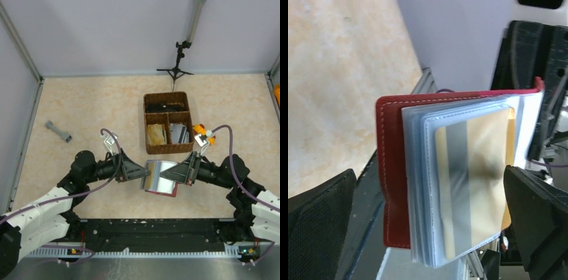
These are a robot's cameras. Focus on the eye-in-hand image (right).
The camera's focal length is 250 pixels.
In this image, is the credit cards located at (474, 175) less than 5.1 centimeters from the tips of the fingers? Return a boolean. True
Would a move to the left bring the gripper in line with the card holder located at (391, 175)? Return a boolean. True
